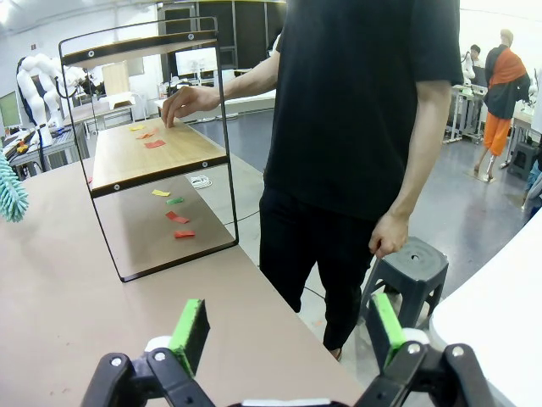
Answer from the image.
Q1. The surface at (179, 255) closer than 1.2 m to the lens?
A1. Yes

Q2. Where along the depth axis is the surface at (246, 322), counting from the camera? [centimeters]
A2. 37.6 cm

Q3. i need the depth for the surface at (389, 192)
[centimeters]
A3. 55.3 cm

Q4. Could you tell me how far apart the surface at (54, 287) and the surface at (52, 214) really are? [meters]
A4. 0.324 m

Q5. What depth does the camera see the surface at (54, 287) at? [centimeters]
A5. 42.0 cm

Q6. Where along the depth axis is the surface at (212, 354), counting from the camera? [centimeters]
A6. 33.2 cm

